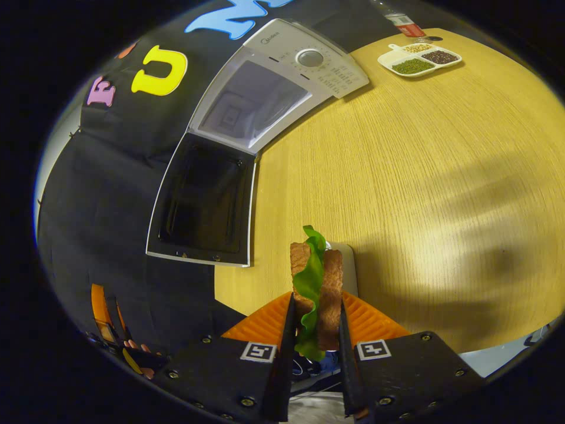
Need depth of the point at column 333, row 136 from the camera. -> About 31.2 cm.
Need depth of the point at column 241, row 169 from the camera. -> About 49.2 cm.
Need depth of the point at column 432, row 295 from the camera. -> About 13.1 cm.
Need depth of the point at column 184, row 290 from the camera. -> About 99.5 cm.
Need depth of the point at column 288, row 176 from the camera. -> About 39.3 cm.
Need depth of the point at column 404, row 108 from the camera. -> About 19.8 cm.
